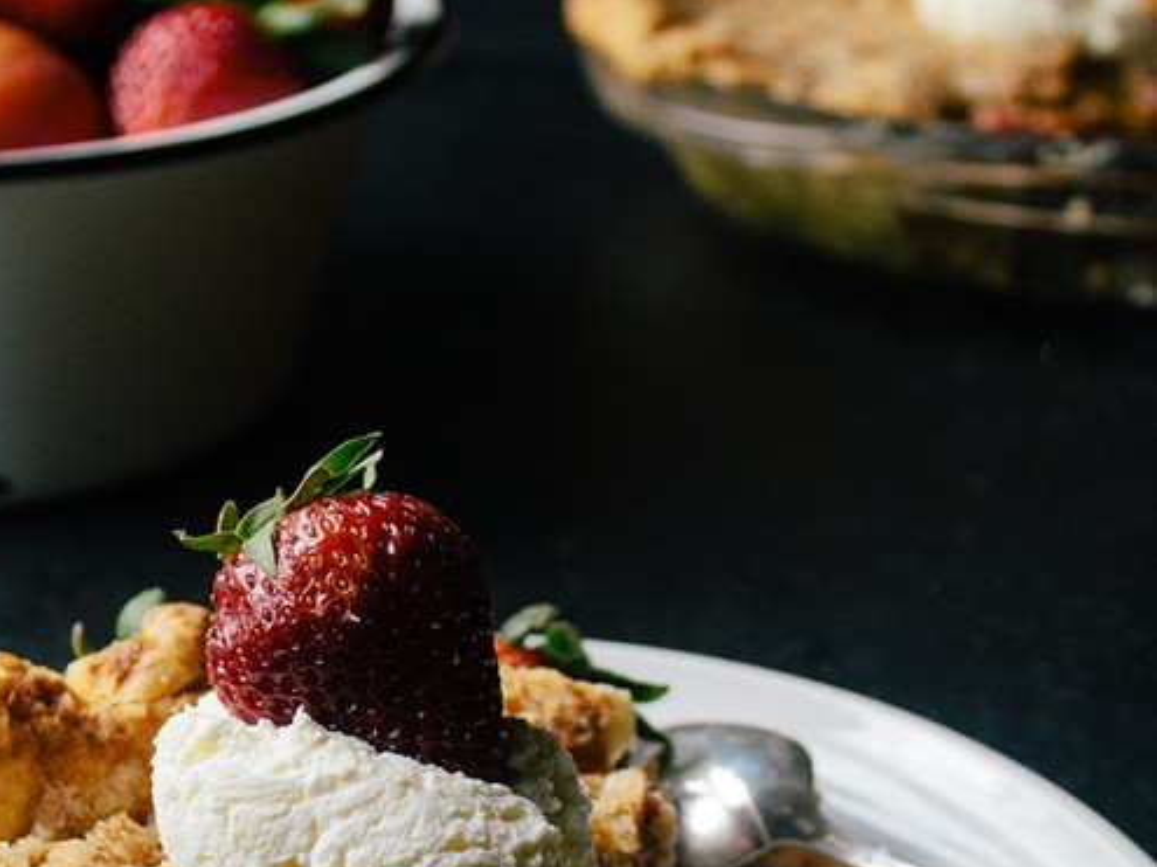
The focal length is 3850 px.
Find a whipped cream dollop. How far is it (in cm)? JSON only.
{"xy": [379, 856], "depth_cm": 41.7}
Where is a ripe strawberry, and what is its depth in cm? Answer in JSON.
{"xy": [356, 618], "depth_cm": 42.6}
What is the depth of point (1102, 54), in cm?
72.4
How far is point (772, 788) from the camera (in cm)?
49.5
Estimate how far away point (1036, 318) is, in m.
0.738
